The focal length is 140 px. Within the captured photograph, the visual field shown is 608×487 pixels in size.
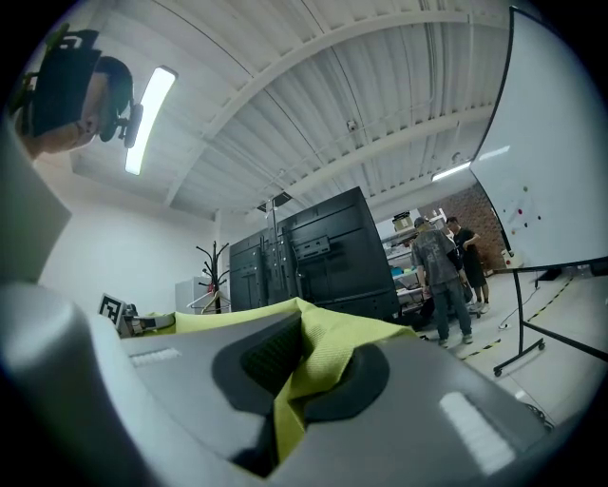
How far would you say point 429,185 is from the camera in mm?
2657

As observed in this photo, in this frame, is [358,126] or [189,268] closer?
[358,126]

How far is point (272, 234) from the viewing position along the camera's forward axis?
85.7 cm

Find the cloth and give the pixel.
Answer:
[318,366]

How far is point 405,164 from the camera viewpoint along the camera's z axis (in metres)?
2.226

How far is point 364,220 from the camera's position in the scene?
2.317 ft

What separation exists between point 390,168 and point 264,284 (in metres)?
2.937

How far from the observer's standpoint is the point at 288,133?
1.513 m

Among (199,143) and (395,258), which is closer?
(199,143)

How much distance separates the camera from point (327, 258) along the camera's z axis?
2.465 feet

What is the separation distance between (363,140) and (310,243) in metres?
1.944

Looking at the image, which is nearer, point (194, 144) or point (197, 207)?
point (194, 144)

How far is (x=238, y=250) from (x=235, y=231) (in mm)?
1758

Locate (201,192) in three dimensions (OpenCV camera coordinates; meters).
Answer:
(-1.767, -0.836, 2.081)

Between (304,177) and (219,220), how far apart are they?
1.767 m

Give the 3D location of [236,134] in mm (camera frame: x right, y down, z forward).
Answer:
(-811, -1255, 1363)

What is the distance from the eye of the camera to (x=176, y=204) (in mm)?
2058

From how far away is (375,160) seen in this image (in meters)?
2.116
